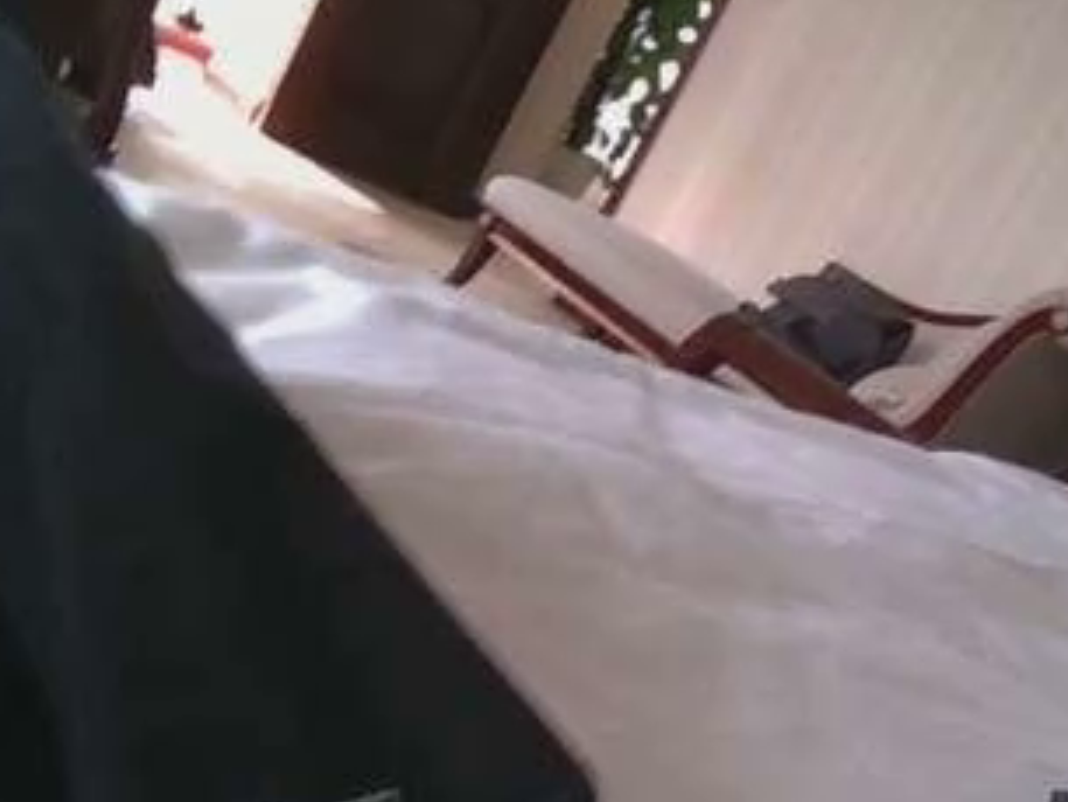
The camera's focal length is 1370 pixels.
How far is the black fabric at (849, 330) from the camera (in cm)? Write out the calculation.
True size ≈ 37.9 cm
Edge pixels: (780, 280), (894, 362)
Size in pixels = √((894 − 780)² + (362 − 280)²) = 140 px
Depth = focal length × true size / size in pixels = 1370 × 37.9 / 140 = 370.9 cm
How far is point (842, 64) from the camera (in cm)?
426.5
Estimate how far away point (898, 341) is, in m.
3.523
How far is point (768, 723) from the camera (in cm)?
48.1
